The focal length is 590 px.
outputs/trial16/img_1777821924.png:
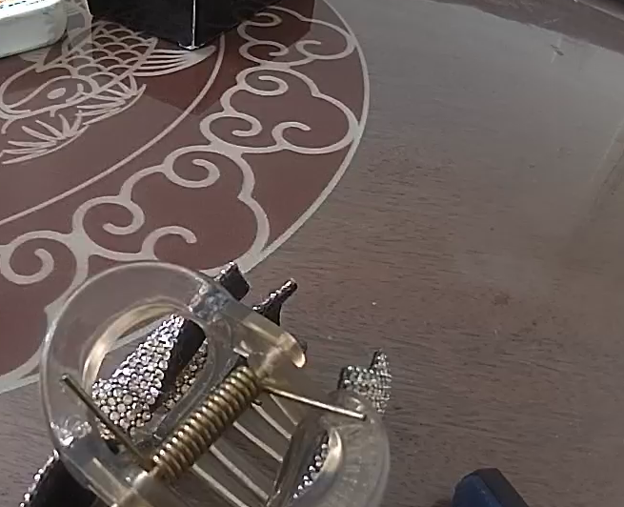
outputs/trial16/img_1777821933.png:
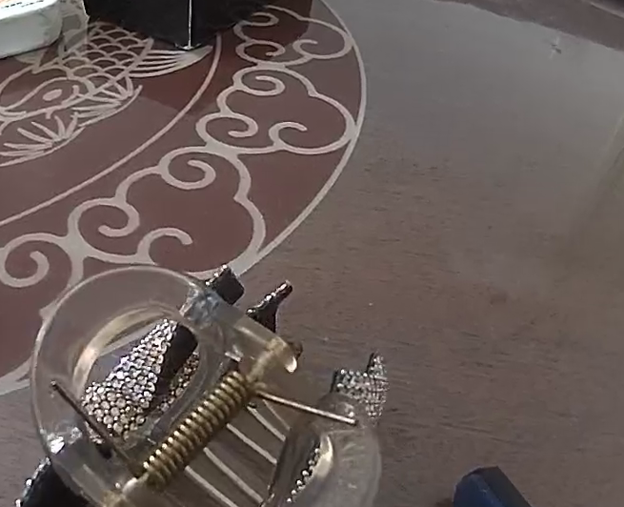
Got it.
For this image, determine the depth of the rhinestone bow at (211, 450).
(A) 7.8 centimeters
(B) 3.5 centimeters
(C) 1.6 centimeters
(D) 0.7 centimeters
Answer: A
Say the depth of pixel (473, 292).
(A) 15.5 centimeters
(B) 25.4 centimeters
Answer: A
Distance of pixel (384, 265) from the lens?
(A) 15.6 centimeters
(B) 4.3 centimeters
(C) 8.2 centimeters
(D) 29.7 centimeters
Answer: A
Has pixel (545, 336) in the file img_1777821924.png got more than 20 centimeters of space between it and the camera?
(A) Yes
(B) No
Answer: B
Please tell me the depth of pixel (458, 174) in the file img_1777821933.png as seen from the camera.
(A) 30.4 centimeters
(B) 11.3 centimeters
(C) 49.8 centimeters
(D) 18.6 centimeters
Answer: D
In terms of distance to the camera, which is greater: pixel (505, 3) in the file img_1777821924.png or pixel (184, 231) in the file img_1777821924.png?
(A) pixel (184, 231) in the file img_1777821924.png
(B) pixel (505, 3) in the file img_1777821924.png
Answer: B
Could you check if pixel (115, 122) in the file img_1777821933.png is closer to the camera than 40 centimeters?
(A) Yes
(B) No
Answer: A
